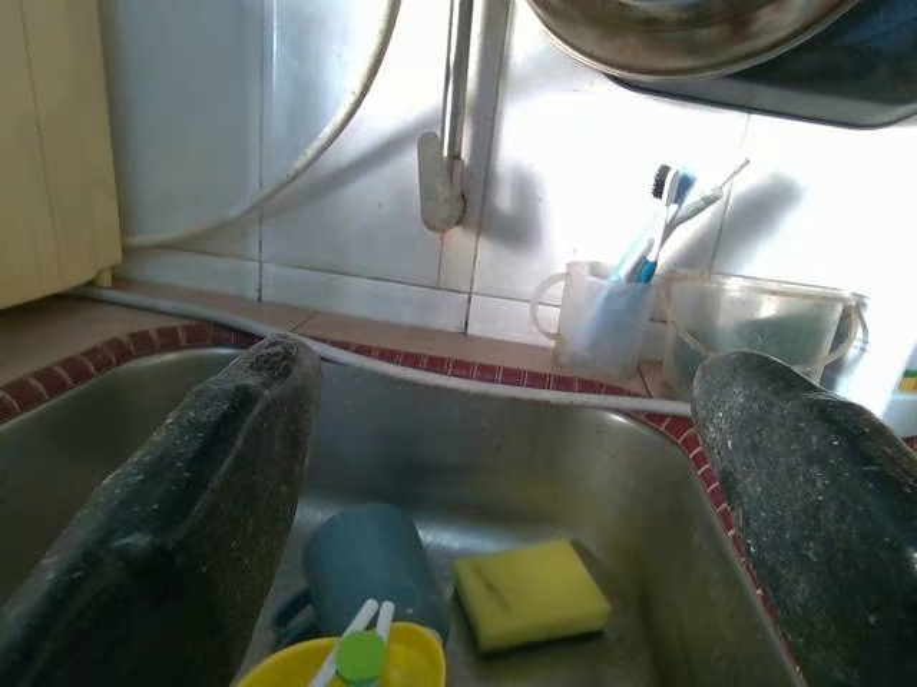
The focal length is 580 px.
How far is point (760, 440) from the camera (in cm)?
8.3
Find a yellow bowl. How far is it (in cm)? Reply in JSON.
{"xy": [416, 661], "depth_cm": 28.7}
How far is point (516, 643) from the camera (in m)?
0.377
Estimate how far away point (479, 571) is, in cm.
41.4
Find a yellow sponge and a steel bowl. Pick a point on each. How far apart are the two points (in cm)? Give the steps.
Yellow sponge: pixel (536, 593), depth ≈ 40.0 cm
Steel bowl: pixel (635, 39), depth ≈ 37.4 cm
Difference in the image plane ≈ 37.7 cm
Depth difference = 40.0 - 37.4 = 2.6 cm
Distance = sqrt(difference in the image plane^2 + depth difference^2) = sqrt(37.7^2 + 2.6^2) = 37.8 cm
